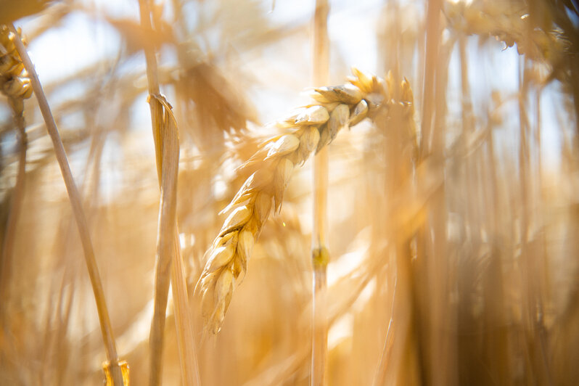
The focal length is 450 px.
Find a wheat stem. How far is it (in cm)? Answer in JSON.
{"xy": [75, 210], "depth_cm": 12.4}
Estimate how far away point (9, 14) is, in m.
0.11
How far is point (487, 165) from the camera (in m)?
0.17
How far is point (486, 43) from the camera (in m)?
0.17
